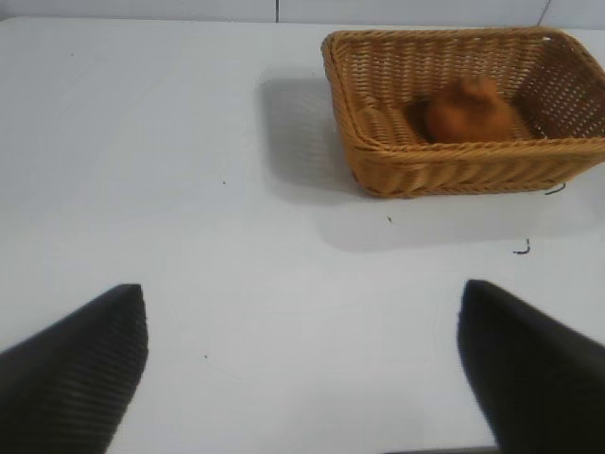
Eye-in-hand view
Compute the depth of point (333, 417) in camera coordinates. Answer: 34.7 cm
Give the range difference of point (10, 25) relative to the basket at (445, 165). Answer: 20.7 cm
Give me the depth of point (281, 291). Answer: 40.7 cm
Camera-to-point (590, 166) range? Answer: 46.2 cm
Between point (439, 418) and point (343, 187), which is at greater depth? Answer: Point (343, 187)
How far back from the lens is point (352, 114)? Answer: 42.4 cm
Distance of the basket at (445, 165) relative to point (343, 187)? Answer: 10.6 cm
